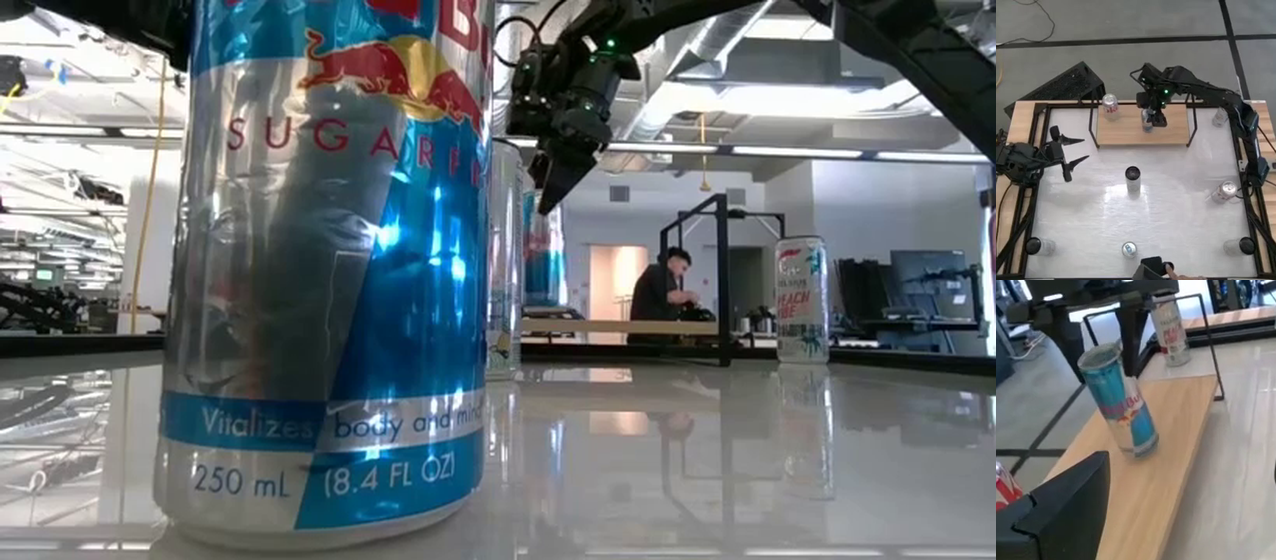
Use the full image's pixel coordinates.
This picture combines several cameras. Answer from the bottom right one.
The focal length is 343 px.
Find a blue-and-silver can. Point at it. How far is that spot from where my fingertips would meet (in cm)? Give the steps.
Where the fingertips would meet: at (1192, 466), depth ~ 11.0 cm
Blue-and-silver can: at (1121, 398), depth ~ 39.0 cm
Ahead = object depth - fingertip depth = 39.0 - 11.0 = 28.0 cm
Right of the fingertips ~ -5.5 cm
Down from the fingertips ~ -2.8 cm
Straight-line distance = sqrt(ahead**2 + right**2 + down**2) = sqrt(28.0**2 + (-5.5)**2 + (-2.8)**2) = 28.7 cm
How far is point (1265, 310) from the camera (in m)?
0.790
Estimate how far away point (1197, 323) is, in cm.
84.7
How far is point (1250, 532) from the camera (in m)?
0.368
